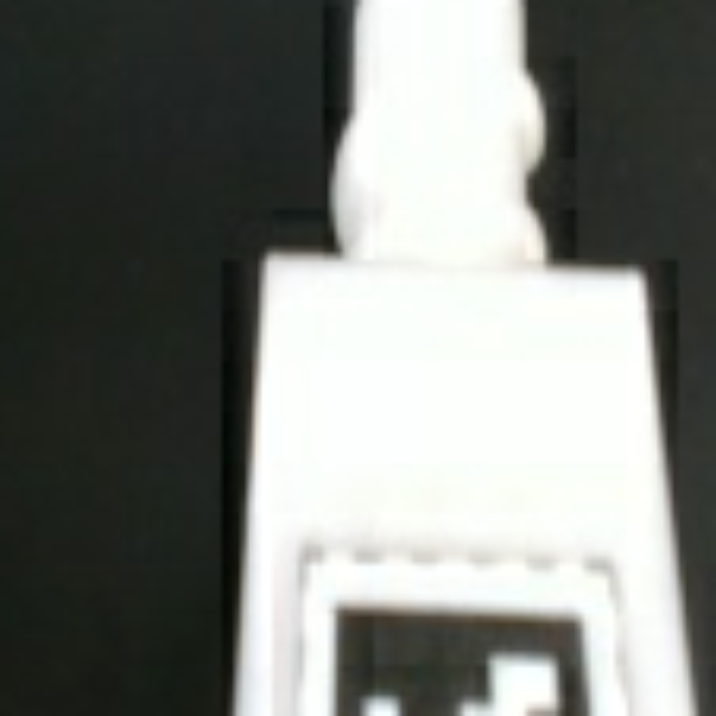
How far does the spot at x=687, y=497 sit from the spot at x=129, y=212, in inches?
Approximately 3.1 inches.
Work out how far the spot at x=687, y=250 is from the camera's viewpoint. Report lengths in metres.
Approximately 0.143 metres.
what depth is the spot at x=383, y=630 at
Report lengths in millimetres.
Approximately 79 millimetres.
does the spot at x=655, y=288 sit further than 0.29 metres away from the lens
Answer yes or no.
No.
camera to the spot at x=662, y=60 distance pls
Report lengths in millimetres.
Approximately 158 millimetres.
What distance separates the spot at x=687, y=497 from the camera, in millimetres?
Approximately 127 millimetres.
